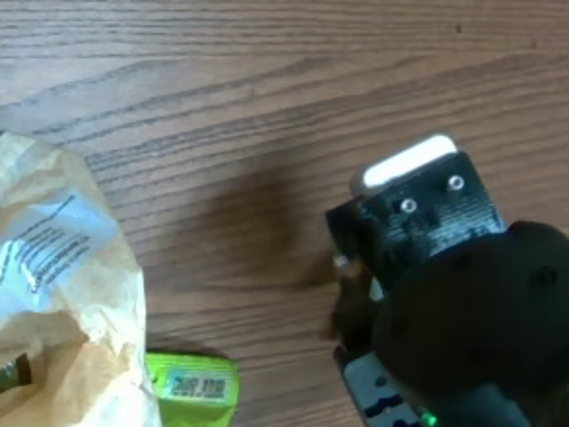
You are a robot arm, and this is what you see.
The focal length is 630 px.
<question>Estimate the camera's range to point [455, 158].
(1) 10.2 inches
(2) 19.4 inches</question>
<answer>1</answer>
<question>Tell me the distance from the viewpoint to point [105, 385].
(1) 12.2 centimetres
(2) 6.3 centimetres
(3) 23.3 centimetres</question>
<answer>3</answer>
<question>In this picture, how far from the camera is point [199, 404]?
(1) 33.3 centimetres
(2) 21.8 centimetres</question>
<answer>1</answer>
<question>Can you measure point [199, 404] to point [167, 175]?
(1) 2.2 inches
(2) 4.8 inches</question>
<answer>2</answer>
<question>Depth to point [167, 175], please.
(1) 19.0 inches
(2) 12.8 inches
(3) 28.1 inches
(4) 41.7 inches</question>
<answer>2</answer>
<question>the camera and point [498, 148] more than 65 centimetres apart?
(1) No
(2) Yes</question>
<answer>1</answer>
